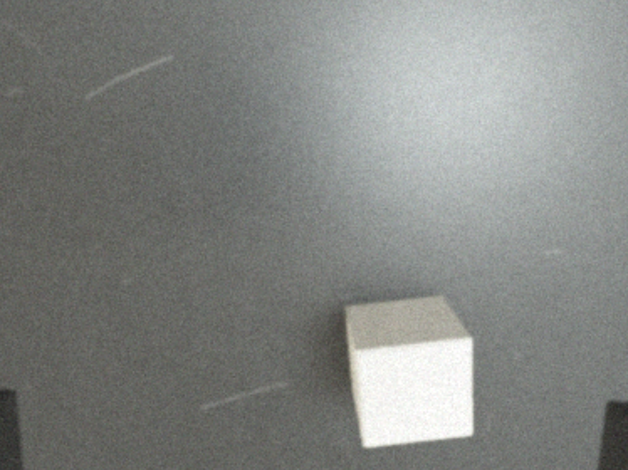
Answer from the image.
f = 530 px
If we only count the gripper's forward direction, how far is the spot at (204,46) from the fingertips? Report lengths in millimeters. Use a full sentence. Moving straight along its axis, the tool tip reaches the level of the spot at (204,46) after 83 mm.
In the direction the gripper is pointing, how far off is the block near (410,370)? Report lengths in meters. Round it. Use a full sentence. The fingertips would draw level with the block near (410,370) after a forward move of 0.06 m.
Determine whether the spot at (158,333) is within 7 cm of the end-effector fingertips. No
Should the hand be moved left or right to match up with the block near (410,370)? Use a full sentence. Horizontally, the block near (410,370) is offset from the gripper to the right.
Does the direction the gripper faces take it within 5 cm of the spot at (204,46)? No
